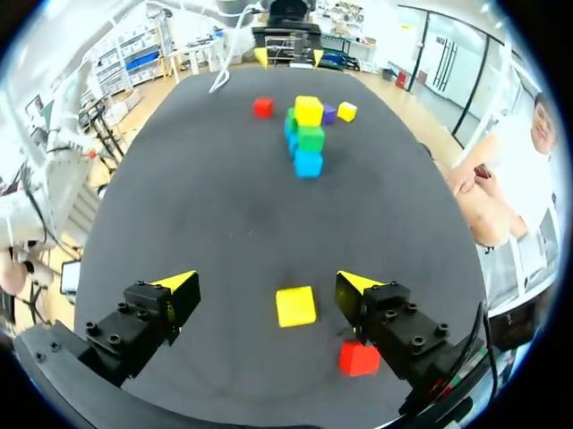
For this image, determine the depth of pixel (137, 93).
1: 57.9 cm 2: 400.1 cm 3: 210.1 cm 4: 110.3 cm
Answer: 3
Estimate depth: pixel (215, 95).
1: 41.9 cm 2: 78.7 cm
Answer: 1
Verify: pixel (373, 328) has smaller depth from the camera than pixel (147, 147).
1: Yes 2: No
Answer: 1
